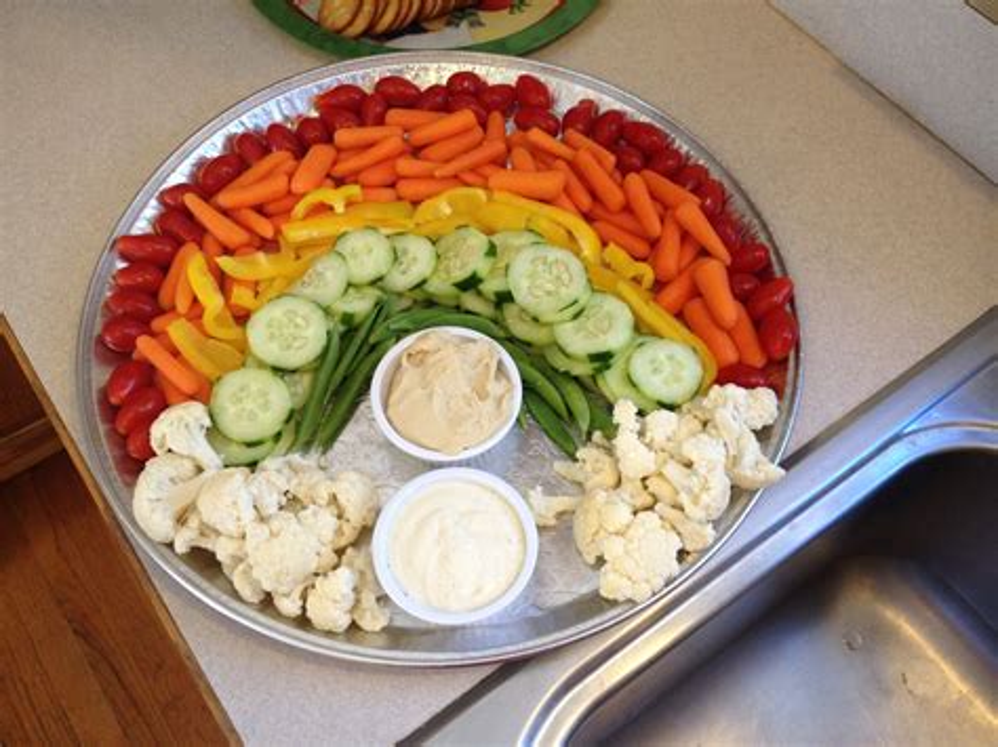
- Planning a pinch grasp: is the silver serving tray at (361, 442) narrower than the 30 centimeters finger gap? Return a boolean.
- False
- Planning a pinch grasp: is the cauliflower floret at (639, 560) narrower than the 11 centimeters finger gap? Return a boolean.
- True
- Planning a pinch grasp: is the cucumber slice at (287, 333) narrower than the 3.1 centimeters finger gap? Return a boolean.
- False
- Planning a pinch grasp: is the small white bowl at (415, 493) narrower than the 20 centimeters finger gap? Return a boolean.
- True
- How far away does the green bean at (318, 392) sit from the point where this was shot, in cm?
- Its depth is about 99.5 centimeters.
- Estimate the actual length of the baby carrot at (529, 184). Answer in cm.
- Probably 5.1 centimeters.
